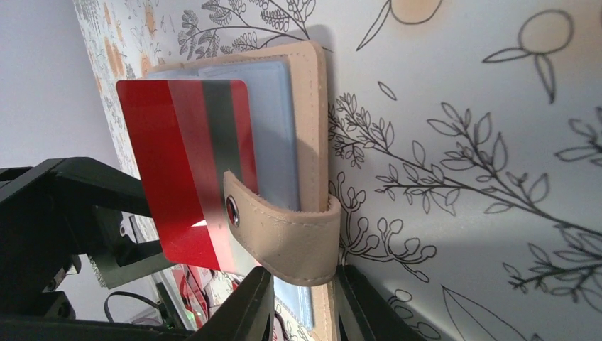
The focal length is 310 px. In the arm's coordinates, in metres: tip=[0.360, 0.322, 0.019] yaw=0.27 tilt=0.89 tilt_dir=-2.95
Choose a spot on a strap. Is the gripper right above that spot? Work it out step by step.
Strap: pixel (289, 238)
Where the gripper would land: (322, 273)
Offset right in the image ≈ 0.005 m, ignoring height (the point only appears left of the landing spot because of the viewpoint)
Offset up in the image ≈ 0.022 m
Image right, in the arm's axes = (cos(yaw), sin(yaw)) = (cos(0.27), sin(0.27)) = (0.964, 0.267)
Image up, in the arm's axes = (-sin(yaw), cos(yaw)) = (-0.267, 0.964)
Move = offset right × image right + offset up × image up = 0.005 × (0.964, 0.267) + 0.022 × (-0.267, 0.964) = (-0.001, 0.023) m
New position = tip + move = (0.360, 0.322) + (-0.001, 0.023) = (0.359, 0.345) m
Distance to move = √((-0.001)² + 0.023²) = 0.023 m
Lined up (within 0.02 m)? 0.023 ≥ 0.02, so no
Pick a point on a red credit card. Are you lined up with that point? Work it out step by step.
Red credit card: pixel (187, 116)
Where the gripper would land: (322, 273)
Offset right in the image ≈ -0.053 m
Offset up in the image ≈ 0.046 m
Image right, in the arm's axes = (cos(yaw), sin(yaw)) = (cos(0.27), sin(0.27)) = (0.964, 0.267)
Image up, in the arm's axes = (-sin(yaw), cos(yaw)) = (-0.267, 0.964)
Move = offset right × image right + offset up × image up = -0.053 × (0.964, 0.267) + 0.046 × (-0.267, 0.964) = (-0.063, 0.030) m
New position = tip + move = (0.360, 0.322) + (-0.063, 0.030) = (0.297, 0.352) m
Distance to move = √((-0.063)² + 0.030²) = 0.070 m
Lined up (within 0.02 m)? 0.070 ≥ 0.02, so no
